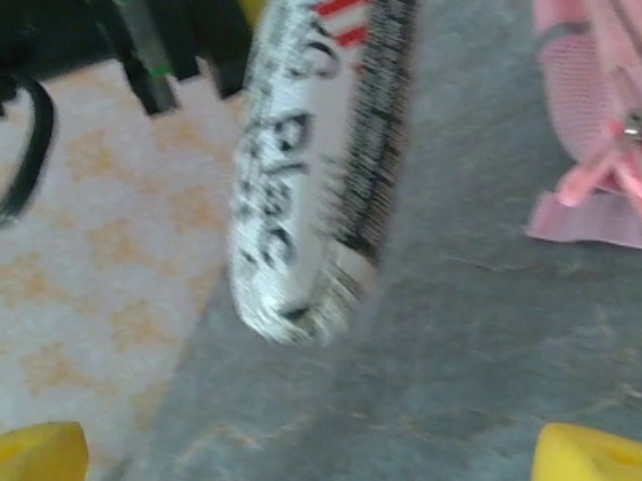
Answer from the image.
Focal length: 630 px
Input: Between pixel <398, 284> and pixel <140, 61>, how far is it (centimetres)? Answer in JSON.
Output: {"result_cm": 27.0}
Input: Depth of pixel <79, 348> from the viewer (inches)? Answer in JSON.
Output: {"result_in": 25.5}
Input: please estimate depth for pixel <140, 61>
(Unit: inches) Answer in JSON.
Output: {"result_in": 6.6}
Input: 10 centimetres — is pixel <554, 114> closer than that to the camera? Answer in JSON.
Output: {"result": false}
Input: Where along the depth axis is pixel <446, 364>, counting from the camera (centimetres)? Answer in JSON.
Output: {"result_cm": 34.4}
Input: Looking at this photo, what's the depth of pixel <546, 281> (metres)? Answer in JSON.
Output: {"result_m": 0.315}
